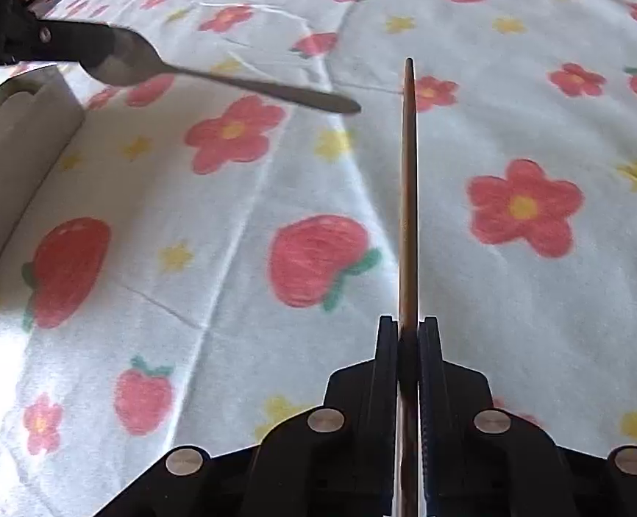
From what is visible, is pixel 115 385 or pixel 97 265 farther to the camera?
pixel 97 265

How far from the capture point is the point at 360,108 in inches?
10.10

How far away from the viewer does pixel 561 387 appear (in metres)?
0.146

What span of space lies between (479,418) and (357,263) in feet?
0.413

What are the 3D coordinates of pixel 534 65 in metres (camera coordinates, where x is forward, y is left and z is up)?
(0.244, -0.133, 0.122)

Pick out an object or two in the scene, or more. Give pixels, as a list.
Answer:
- wooden chopstick [408, 196]

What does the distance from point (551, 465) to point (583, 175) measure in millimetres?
176

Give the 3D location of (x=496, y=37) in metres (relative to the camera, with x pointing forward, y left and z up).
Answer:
(0.269, -0.118, 0.153)

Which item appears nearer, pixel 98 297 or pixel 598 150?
pixel 598 150

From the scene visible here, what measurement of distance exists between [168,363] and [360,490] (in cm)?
15.0

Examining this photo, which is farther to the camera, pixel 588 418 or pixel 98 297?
pixel 98 297

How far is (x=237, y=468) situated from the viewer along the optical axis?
0.259 feet

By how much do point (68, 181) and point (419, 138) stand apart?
0.256 metres

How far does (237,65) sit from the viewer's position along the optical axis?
0.322 meters

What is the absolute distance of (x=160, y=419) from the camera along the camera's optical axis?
0.183 metres

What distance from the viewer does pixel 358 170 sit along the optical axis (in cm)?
23.0

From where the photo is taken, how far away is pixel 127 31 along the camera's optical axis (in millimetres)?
179

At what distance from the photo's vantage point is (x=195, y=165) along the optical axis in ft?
0.877
